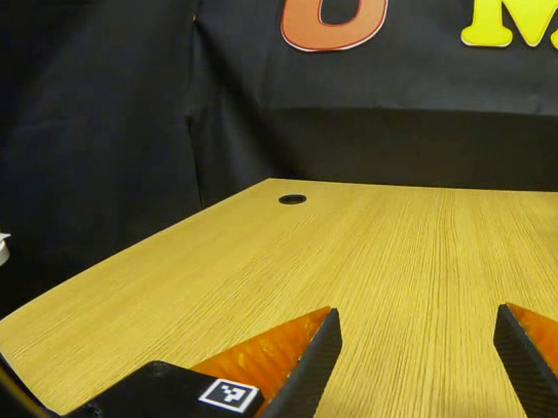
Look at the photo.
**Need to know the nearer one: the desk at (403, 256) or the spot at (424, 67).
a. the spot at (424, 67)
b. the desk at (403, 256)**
b

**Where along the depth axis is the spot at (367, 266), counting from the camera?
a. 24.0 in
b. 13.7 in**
b

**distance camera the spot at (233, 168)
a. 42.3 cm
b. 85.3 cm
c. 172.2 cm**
b

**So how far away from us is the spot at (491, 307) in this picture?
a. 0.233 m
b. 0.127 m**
a

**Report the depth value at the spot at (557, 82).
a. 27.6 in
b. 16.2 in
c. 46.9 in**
b

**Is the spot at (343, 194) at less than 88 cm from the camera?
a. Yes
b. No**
a

